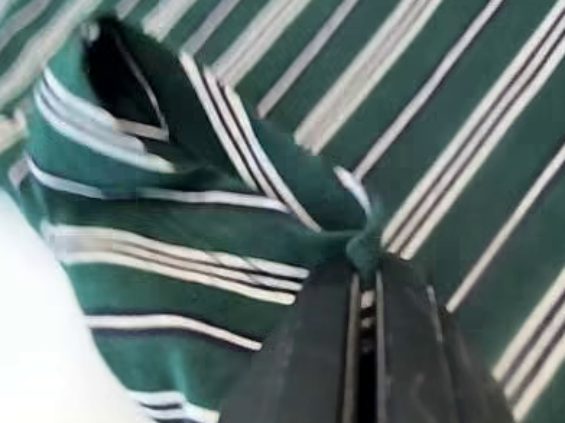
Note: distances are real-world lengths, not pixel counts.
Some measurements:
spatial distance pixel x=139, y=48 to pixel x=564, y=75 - 10.9 cm
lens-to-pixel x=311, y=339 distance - 6.9 cm
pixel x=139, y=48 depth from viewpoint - 11.2 cm
